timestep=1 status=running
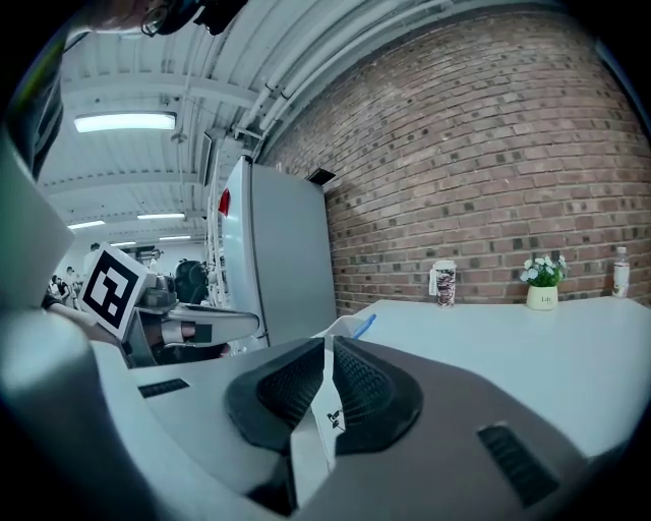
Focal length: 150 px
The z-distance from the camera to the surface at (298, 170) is 126.5 cm.
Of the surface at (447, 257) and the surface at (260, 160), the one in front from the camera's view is the surface at (447, 257).
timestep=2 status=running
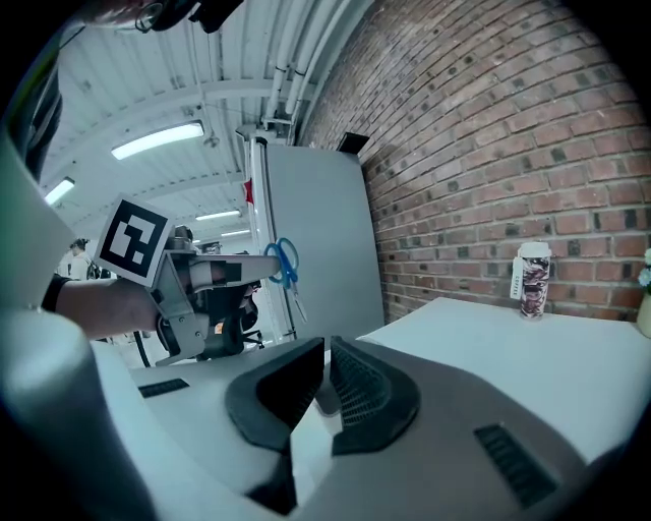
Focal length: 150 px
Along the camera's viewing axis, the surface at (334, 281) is 67.3 cm out.
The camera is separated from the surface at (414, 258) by 63.5 cm.
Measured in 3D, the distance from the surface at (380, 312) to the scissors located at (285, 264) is 72.2 cm.
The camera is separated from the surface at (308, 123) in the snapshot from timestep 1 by 111.4 cm.
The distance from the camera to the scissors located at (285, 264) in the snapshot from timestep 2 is 22.1 cm.
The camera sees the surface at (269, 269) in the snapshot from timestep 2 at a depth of 17.8 cm.
